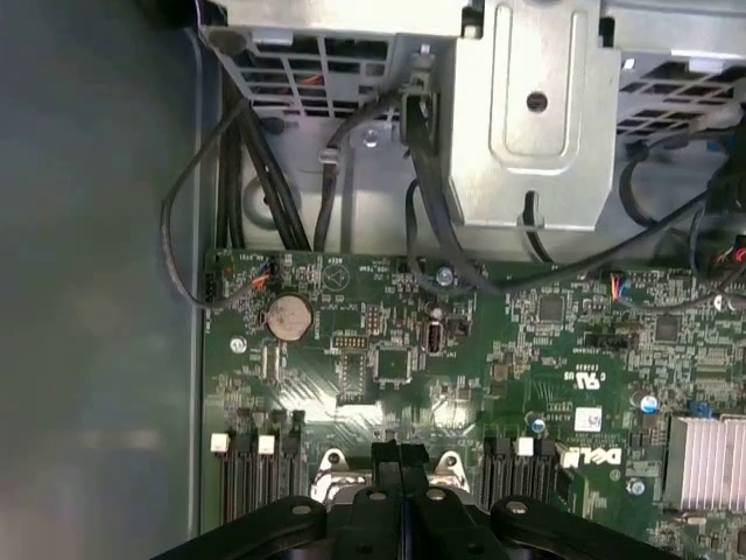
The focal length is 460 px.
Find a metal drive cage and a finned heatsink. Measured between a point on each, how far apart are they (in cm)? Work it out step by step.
Metal drive cage: pixel (536, 117), depth ~ 13.3 cm
Finned heatsink: pixel (705, 462), depth ~ 21.9 cm
Difference in the image plane ~ 17.5 cm
Depth difference = 21.9 - 13.3 = 8.6 cm
Distance = sqrt(difference in the image plane**2 + depth difference**2) = sqrt(17.5**2 + 8.6**2) = 19.5 cm
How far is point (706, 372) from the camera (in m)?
0.227
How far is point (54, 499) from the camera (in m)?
0.114
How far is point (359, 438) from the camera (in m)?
0.222
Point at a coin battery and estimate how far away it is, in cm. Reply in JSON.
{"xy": [288, 312], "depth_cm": 21.1}
